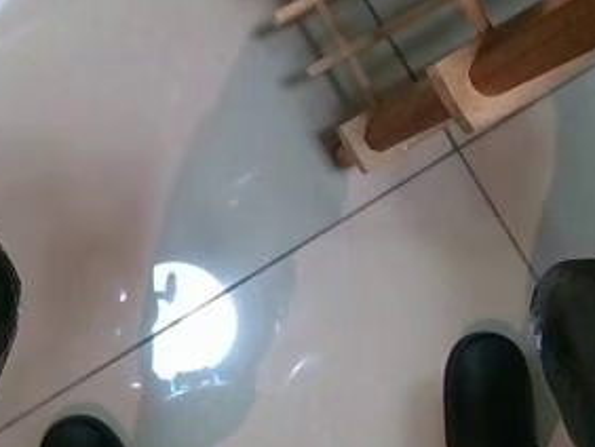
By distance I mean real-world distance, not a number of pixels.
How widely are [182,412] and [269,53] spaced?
0.287 meters

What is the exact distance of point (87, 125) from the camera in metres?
0.653

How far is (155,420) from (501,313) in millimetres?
285

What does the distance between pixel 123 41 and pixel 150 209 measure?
0.438 feet

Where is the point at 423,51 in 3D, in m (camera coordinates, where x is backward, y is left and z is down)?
(-0.686, -0.097, -0.135)

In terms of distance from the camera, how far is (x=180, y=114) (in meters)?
0.665

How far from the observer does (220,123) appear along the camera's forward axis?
0.671m

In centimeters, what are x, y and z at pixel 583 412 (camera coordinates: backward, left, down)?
(-9.6, -3.0, 2.0)

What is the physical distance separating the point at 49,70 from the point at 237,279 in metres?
0.218

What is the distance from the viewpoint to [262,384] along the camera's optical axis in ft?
2.201

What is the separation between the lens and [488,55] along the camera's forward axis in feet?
1.396

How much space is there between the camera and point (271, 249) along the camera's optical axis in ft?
2.220

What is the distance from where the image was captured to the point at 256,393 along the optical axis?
2.198ft

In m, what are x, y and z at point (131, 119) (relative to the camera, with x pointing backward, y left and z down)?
(-0.659, 0.130, -0.081)

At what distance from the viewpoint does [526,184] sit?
0.710 metres

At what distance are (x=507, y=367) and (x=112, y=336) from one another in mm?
304

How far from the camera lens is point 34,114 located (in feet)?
2.119

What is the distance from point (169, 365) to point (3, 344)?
1.888 ft
